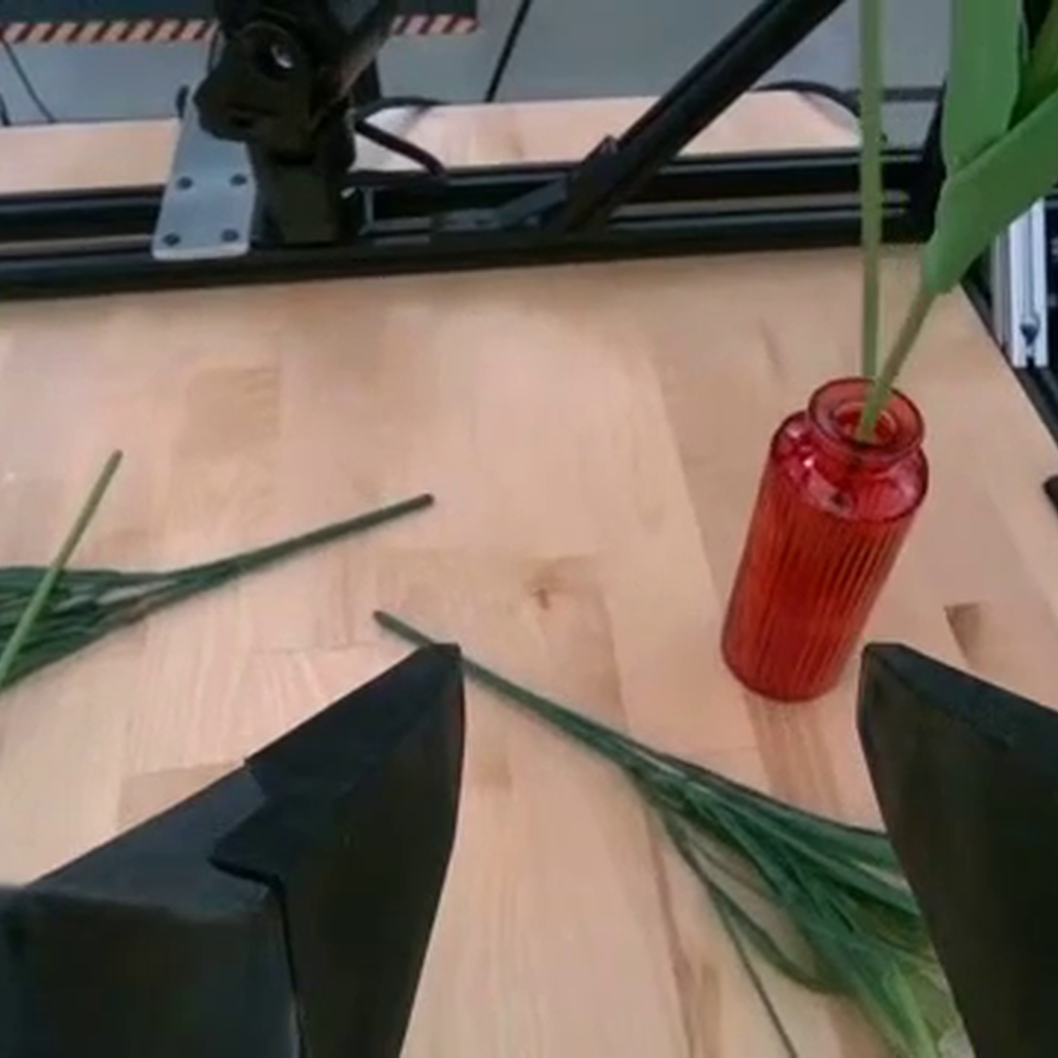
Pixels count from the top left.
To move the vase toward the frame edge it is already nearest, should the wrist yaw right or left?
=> Left.
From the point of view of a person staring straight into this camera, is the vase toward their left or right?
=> Left.
